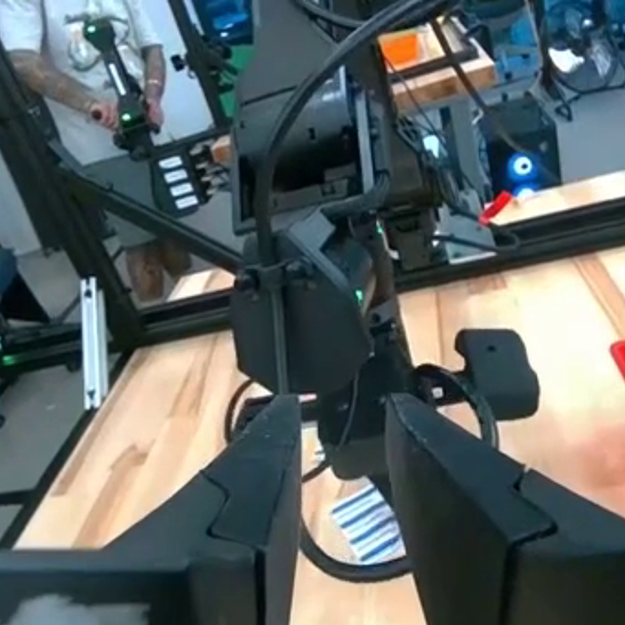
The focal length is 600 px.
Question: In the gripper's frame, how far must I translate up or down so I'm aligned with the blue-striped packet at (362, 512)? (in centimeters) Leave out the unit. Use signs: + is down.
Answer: 21.6

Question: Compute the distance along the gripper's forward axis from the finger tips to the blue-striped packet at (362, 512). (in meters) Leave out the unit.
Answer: 0.250

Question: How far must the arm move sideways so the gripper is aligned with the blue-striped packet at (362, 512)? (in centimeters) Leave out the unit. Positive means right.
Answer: 3.5

